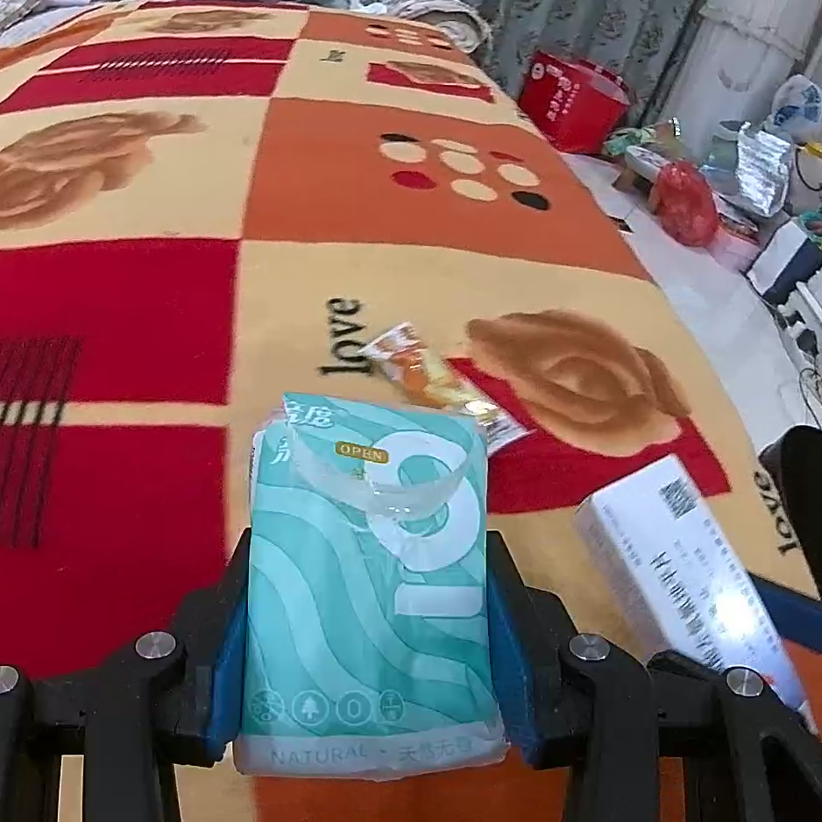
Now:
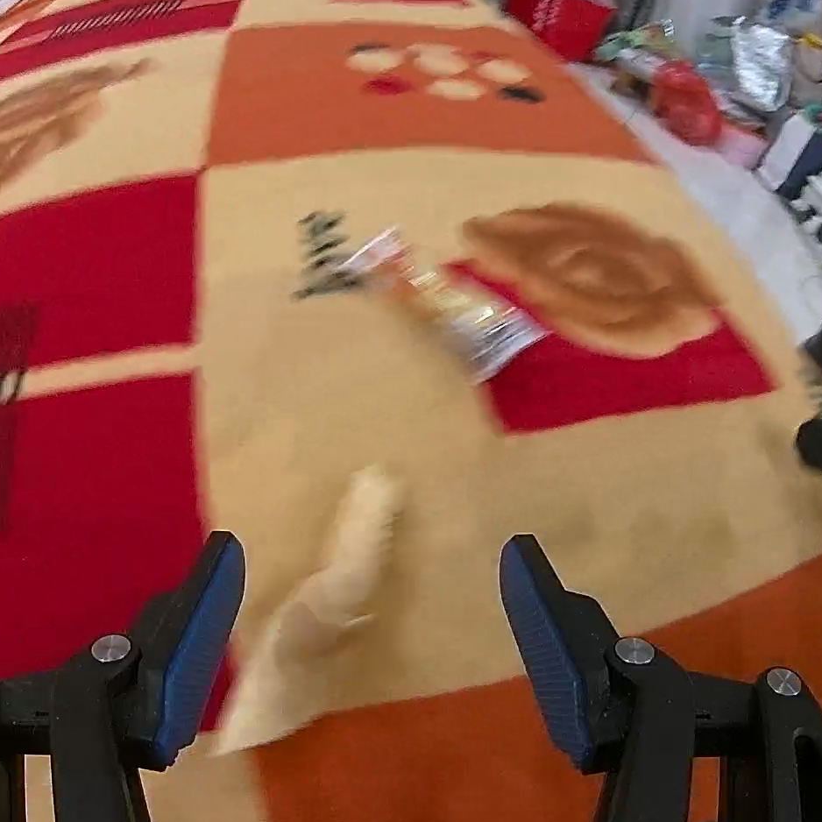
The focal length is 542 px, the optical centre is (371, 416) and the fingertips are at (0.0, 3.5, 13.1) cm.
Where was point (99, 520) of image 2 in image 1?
[131, 548]
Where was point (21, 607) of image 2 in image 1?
[51, 616]
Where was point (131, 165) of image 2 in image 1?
[172, 222]
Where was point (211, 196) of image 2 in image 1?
[246, 267]
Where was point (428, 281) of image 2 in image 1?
[433, 375]
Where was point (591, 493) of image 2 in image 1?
[556, 572]
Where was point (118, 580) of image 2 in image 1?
[146, 603]
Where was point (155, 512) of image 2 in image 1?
[182, 548]
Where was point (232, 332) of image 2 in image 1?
[260, 397]
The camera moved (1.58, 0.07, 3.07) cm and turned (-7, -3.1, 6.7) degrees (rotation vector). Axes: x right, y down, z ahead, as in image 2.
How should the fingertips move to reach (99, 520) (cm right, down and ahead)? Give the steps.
Match in image 1: (131, 548)
Lens distortion: too large to triangulate
Depth: about 16.0 cm
Right of the camera: about -9.0 cm
Down from the camera: about 3.4 cm
From the fingertips = (right, down, depth) - fingertips = (-9.0, 3.4, 16.0) - (0.0, 3.5, 13.1) = (-9.0, -0.1, 2.9) cm
Would the fingertips close on that exact spot? no
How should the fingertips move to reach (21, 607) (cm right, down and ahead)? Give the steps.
Match in image 1: (51, 616)
Lens distortion: too large to triangulate
Depth: about 14.1 cm
Right of the camera: about -11.4 cm
Down from the camera: about 6.2 cm
From the fingertips = (right, down, depth) - fingertips = (-11.4, 6.2, 14.1) - (0.0, 3.5, 13.1) = (-11.4, 2.7, 1.0) cm
Would the fingertips close on that exact spot? no
